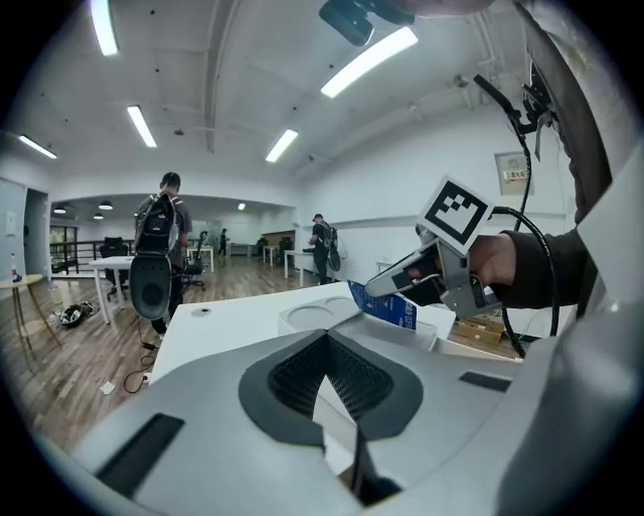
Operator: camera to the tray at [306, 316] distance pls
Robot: 0.279 metres.
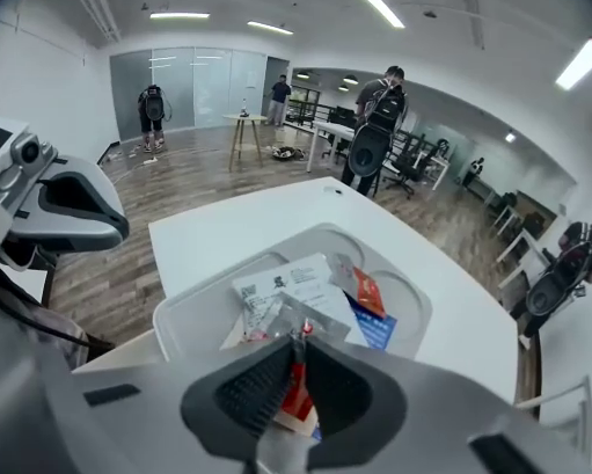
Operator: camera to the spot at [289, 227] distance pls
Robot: 0.380 metres.
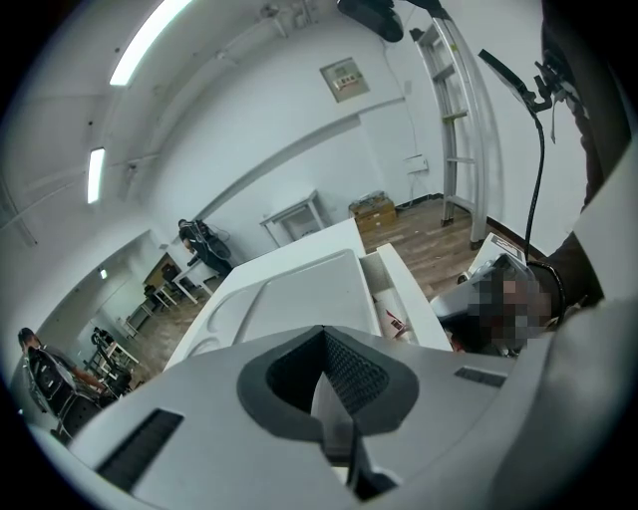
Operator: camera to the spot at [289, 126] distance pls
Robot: 1.623 metres.
